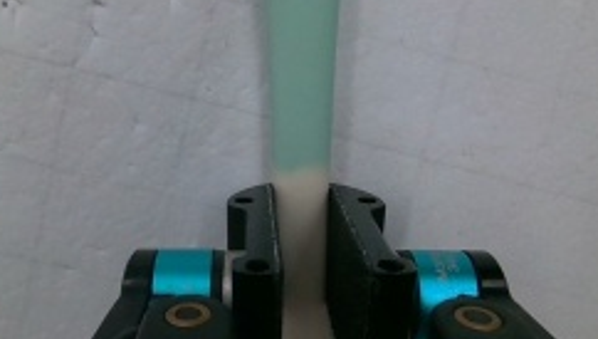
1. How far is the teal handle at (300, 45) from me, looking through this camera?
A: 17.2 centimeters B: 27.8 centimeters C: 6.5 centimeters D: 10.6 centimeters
D
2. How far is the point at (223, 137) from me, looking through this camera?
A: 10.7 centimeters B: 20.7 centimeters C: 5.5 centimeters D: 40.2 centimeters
A
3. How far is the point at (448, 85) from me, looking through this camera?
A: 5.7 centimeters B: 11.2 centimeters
B
